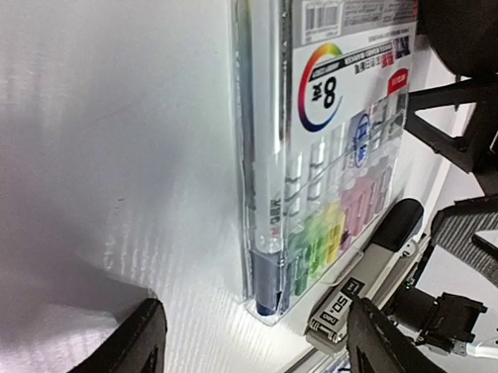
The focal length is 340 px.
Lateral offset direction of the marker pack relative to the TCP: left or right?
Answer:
right
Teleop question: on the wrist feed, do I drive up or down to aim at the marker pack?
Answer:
up
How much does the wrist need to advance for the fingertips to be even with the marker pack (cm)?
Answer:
3.6 cm
